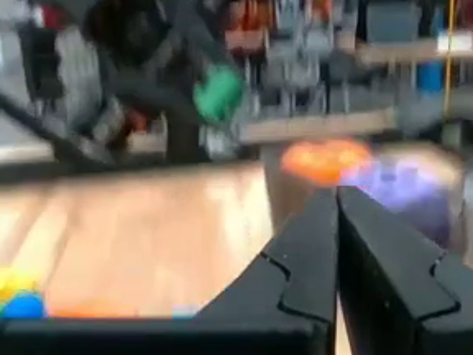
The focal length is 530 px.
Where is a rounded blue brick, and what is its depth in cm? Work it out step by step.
Location: (396, 181)
Endpoints: (366, 166), (451, 219)
Size in pixels = sqrt((451 - 366)**2 + (219 - 166)**2) = 100 px
Actual size ~ 8.7 cm
Distance from the camera = focal length * actual size / size in pixels = 530 * 8.7 / 100 = 46.1 cm
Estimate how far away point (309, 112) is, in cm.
251.0
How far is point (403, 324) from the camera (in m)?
0.062
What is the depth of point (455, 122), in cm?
82.0
